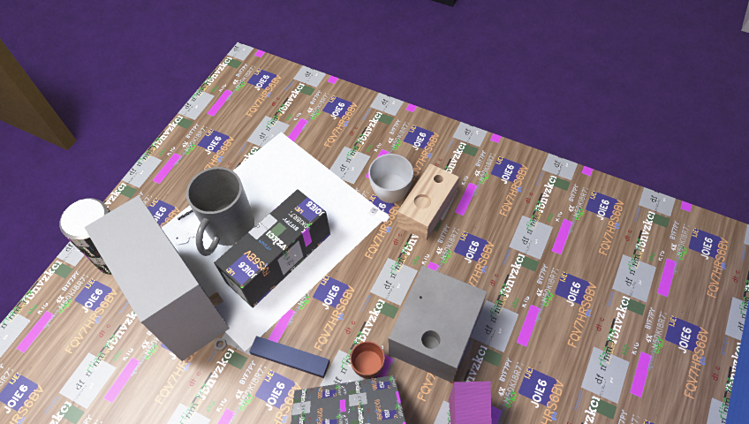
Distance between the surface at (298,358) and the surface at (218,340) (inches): 5
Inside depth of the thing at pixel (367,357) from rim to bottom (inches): 1
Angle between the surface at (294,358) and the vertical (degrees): 90
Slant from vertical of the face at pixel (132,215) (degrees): 90
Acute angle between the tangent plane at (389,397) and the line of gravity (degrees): 43
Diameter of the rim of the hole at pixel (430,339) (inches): 1
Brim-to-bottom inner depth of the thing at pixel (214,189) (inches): 4
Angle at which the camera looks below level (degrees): 59
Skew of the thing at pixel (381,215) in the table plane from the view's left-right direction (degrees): 32
